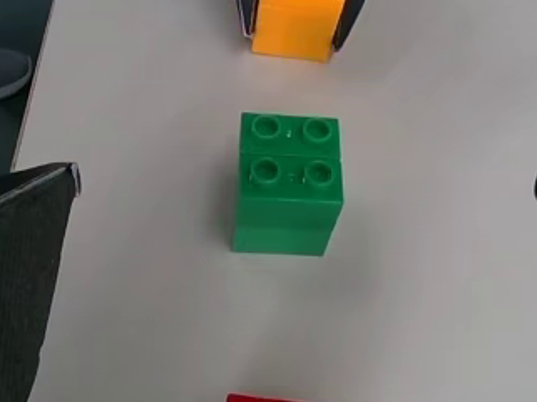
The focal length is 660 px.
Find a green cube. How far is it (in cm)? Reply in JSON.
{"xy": [290, 195], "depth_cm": 18.9}
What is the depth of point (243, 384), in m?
0.193
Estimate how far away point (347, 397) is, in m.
0.193
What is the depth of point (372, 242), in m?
0.222
